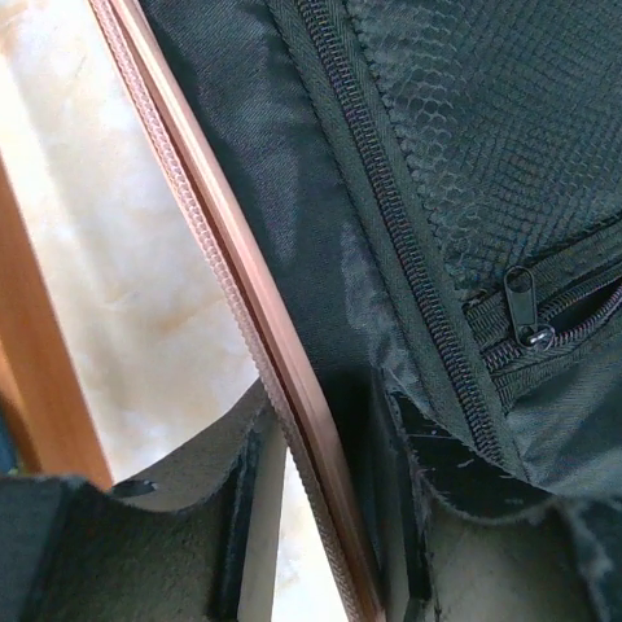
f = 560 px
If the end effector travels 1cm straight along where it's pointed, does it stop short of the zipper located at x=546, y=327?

yes

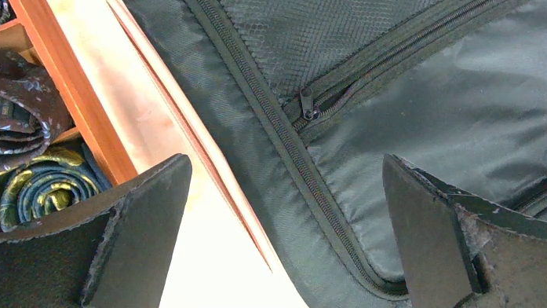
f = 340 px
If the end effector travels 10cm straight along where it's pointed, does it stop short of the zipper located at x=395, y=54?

yes

